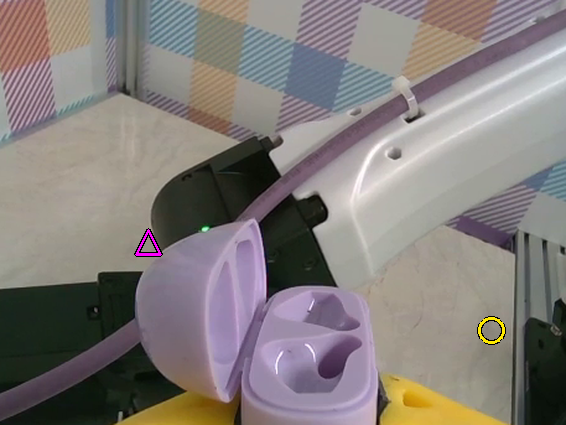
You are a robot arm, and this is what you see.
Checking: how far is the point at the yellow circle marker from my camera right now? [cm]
57.5 cm
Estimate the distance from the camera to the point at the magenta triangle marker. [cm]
58.0 cm
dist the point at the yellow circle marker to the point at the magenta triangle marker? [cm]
42.5 cm
